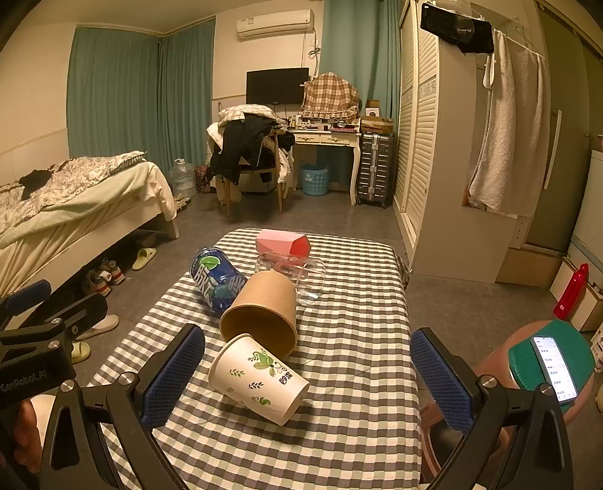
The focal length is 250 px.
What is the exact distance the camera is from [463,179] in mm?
986

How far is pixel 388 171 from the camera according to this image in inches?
83.28

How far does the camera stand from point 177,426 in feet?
0.580

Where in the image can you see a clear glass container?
(297, 273)

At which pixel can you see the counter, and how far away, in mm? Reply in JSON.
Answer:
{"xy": [349, 387], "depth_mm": 230}

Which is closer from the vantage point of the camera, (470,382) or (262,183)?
(470,382)

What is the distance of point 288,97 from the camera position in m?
2.344

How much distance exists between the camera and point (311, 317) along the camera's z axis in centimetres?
33.6

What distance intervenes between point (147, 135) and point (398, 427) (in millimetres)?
3760

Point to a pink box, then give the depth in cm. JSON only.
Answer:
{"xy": [283, 243], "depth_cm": 43.0}

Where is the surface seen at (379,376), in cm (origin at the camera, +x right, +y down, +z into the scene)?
(8.8, 14.9, 24.2)

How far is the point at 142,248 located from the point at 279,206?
44.88 inches

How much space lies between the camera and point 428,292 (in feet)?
3.768

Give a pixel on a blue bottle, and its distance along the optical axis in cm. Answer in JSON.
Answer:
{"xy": [217, 279], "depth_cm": 31.1}

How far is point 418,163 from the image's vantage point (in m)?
1.535

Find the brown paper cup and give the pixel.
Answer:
(263, 313)

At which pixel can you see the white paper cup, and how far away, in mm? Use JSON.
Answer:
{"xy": [259, 377], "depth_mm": 191}

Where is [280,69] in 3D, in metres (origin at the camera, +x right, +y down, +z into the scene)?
(-0.248, -1.938, 2.206)

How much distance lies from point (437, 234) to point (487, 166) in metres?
0.457

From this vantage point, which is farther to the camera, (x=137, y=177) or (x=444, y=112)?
(x=137, y=177)

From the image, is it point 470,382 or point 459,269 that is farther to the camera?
point 459,269

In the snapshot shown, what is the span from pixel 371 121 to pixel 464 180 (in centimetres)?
133.8

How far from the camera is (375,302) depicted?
0.361 metres
